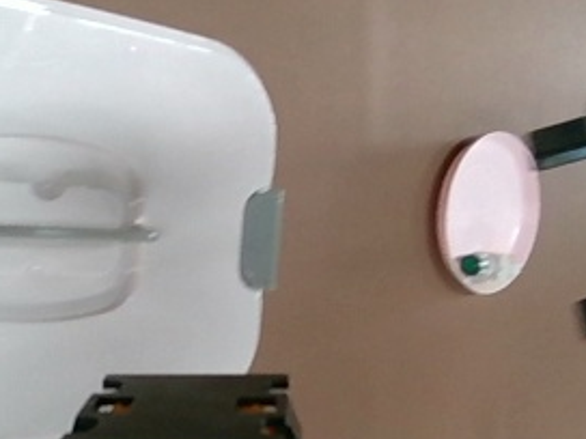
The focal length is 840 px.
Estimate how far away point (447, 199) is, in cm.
89.6
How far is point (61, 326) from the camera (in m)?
0.453
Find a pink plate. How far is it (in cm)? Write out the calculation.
Location: (490, 194)
Endpoints: (487, 134), (487, 293)
Size in the image = 293 - 134 = 159 px
True size ~ 18.1 cm
Depth = focal length * true size / size in the image = 840 * 18.1 / 159 = 95.6 cm
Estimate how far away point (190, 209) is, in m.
0.497
